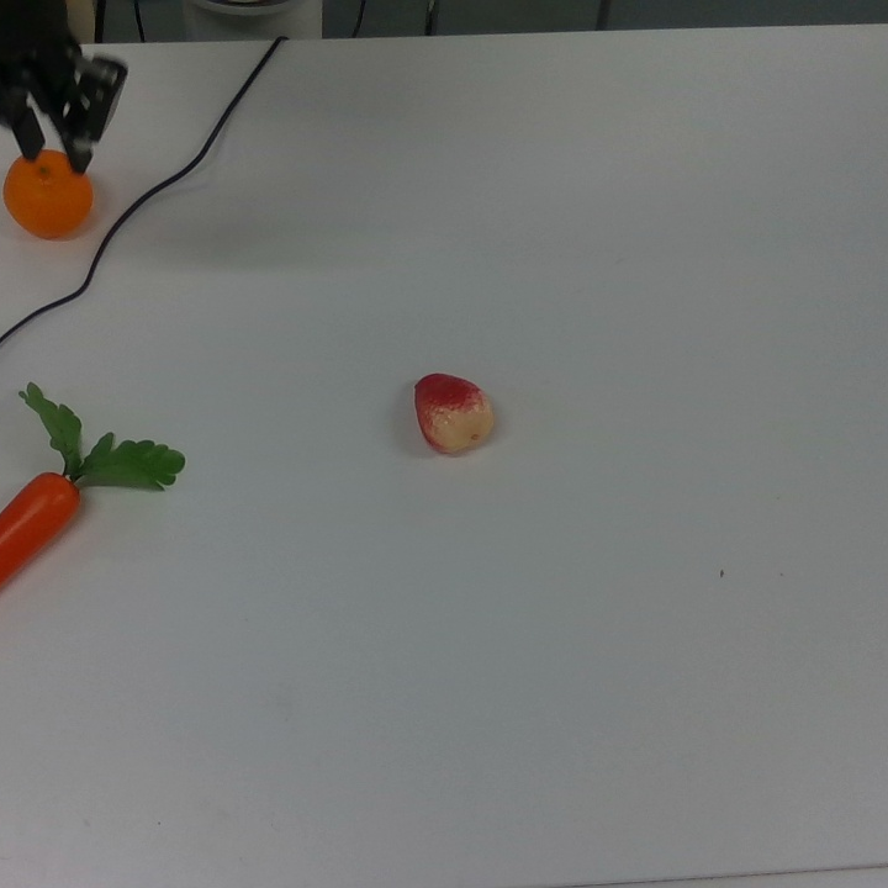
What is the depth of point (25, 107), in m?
0.751
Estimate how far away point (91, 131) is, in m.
0.723
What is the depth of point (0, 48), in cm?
64.0
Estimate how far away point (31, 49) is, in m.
0.649
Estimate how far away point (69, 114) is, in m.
0.737
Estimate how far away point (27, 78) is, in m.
0.680
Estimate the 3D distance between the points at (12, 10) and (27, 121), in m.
0.143
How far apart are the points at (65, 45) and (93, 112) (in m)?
0.048
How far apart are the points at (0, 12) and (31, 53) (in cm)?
3.6
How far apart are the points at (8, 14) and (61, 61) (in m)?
0.055
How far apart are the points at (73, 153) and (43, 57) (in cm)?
9.3
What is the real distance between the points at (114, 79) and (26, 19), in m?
0.071
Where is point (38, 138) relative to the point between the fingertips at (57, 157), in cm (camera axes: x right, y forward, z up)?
-1.3, -0.1, 1.3
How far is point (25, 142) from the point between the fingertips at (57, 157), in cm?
2.7
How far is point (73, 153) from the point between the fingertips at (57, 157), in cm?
3.1
